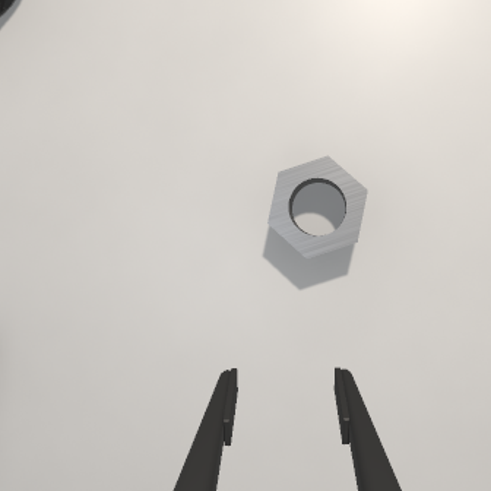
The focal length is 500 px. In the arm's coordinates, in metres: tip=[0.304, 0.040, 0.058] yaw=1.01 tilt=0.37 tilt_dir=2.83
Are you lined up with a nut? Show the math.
Nut: at (317, 173)
Spot straight below the gripper: (308, 307)
Gap right in the image ~ 0.006 m
Gap up in the image ~ 0.058 m
Image right, in the arm's axes = (cos(yaw), sin(yaw)) = (cos(1.01), sin(1.01)) = (0.532, 0.847)
Image up, in the arm's axes = (-sin(yaw), cos(yaw)) = (-0.847, 0.532)
Move = gap right * image right + gap up * image up = 0.006 * (0.532, 0.847) + 0.058 * (-0.847, 0.532) = (-0.046, 0.036) m
Target = tip + move = (0.304, 0.040) + (-0.046, 0.036) = (0.258, 0.076) m
Length of the move = sqrt((-0.046)**2 + 0.036**2) = 0.058 m
Lined up (within 0.02 m)? 0.058 >= 0.02, so no
